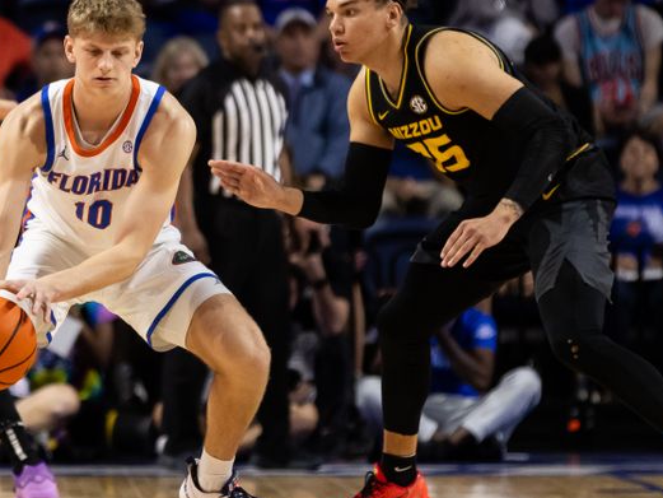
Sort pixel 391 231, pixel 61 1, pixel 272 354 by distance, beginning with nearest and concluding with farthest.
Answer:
pixel 272 354
pixel 391 231
pixel 61 1

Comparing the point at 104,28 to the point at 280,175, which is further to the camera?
the point at 280,175

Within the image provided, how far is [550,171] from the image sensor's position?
30.2 feet

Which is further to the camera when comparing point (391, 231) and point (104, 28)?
point (391, 231)

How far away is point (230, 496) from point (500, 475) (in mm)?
4349

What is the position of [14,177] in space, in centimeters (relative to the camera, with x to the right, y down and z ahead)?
(-91, -21, 910)

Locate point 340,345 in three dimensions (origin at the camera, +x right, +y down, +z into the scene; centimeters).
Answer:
(4, 47, 1549)

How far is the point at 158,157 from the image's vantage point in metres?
9.27

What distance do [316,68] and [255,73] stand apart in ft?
13.6

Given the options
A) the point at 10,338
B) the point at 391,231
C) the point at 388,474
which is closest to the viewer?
the point at 10,338

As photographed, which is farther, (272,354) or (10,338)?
(272,354)

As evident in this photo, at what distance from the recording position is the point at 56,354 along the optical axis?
15.9 metres

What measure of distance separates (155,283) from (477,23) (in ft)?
35.0

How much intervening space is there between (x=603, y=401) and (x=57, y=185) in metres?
7.49

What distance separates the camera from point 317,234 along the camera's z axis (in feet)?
50.7

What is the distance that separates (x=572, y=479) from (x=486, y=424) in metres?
1.80

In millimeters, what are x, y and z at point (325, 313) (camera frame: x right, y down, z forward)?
(-31, 315, 15386)

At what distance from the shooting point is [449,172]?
1012 centimetres

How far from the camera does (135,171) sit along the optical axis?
9506 mm

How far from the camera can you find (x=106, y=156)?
30.9 ft

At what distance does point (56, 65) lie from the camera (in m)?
18.1

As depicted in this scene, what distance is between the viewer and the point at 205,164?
14693 mm

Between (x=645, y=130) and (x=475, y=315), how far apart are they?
2919mm
